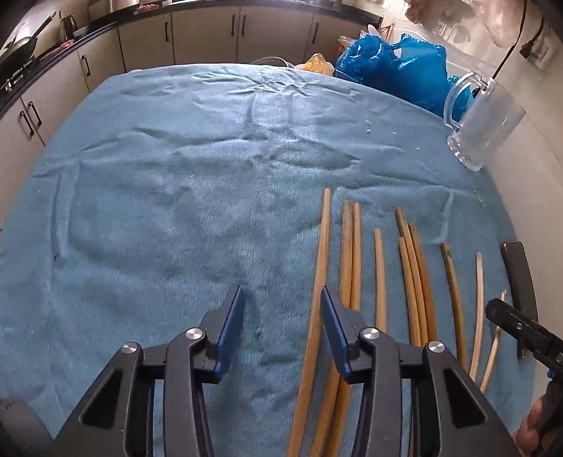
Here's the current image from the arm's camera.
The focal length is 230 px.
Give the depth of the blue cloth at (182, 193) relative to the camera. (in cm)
About 15 centimeters.
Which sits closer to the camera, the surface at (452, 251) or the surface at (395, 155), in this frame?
The surface at (452, 251).
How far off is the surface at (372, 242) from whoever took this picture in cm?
About 16 centimeters.
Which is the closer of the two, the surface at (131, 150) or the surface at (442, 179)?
The surface at (131, 150).
